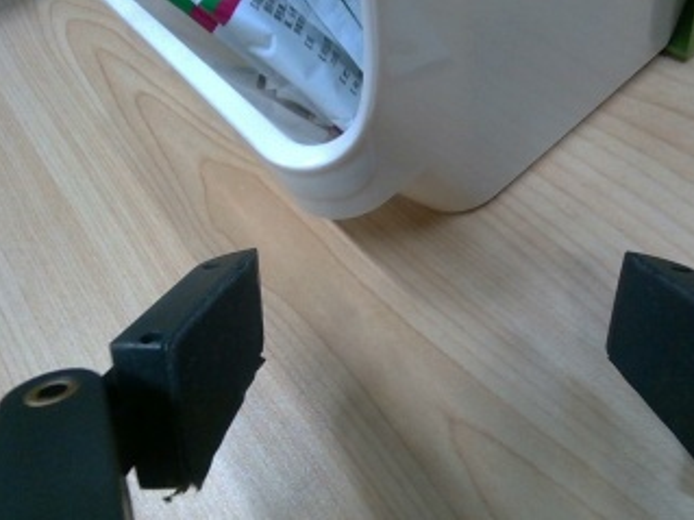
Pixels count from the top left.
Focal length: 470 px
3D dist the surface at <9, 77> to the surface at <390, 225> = 212 mm
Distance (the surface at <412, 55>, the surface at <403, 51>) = 3 mm
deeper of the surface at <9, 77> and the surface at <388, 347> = the surface at <9, 77>
